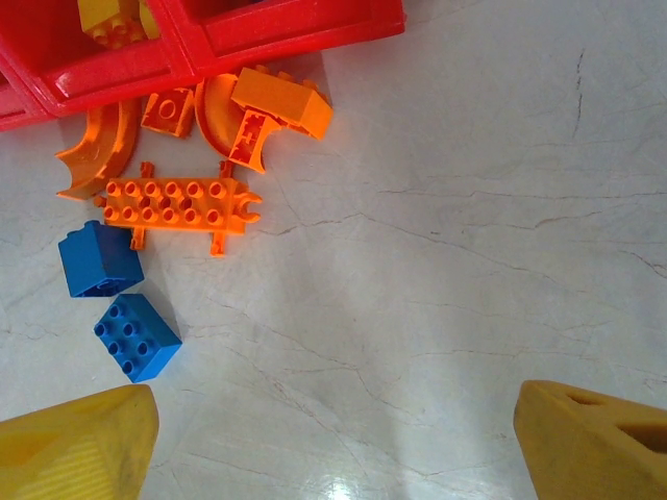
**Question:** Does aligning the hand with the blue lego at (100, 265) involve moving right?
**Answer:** no

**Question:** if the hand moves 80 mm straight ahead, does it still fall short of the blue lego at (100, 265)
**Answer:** yes

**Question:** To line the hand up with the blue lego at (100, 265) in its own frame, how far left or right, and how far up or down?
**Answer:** 142 mm left, 46 mm down

